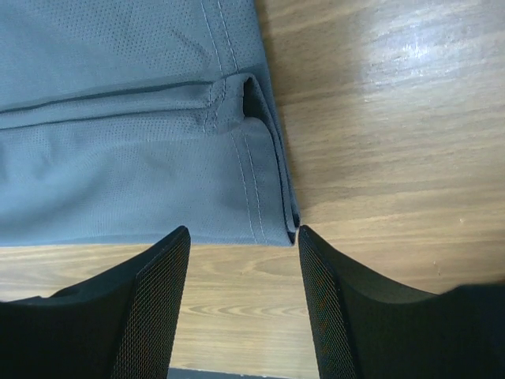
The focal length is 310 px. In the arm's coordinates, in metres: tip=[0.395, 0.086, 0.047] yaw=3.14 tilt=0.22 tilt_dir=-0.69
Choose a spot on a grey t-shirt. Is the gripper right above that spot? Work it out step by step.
Grey t-shirt: at (140, 128)
Spot straight below the gripper: (249, 204)
Gap right in the image ≈ -0.048 m
Gap up in the image ≈ 0.044 m
Image right, in the arm's axes = (cos(yaw), sin(yaw)) = (cos(3.14), sin(3.14)) = (-1.000, 0.002)
Image up, in the arm's axes = (-sin(yaw), cos(yaw)) = (-0.002, -1.000)
Move = gap right · image right + gap up · image up = -0.048 · (-1.000, 0.002) + 0.044 · (-0.002, -1.000) = (0.048, -0.044) m
New position = tip + move = (0.395, 0.086) + (0.048, -0.044) = (0.443, 0.042) m
Distance to move = √(0.048² + (-0.044)²) = 0.065 m
Lined up (within 0.02 m)? 0.065 ≥ 0.02, so no
